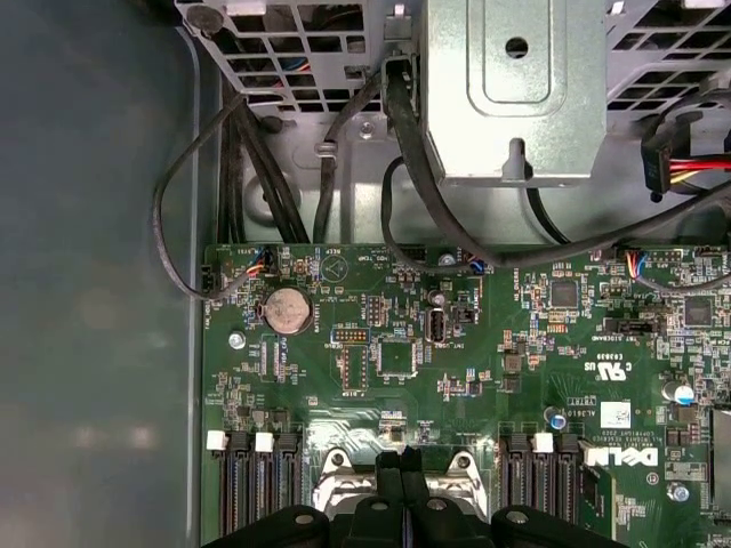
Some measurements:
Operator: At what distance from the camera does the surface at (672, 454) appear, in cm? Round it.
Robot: 20 centimeters.
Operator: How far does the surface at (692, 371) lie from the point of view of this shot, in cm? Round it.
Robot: 20 centimeters.
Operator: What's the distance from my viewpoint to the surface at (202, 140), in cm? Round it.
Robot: 19 centimeters.
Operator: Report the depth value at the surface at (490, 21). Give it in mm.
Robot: 122 millimeters.
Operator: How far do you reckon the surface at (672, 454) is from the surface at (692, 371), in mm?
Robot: 38 millimeters.
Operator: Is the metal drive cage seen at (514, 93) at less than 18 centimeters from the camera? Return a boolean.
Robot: True
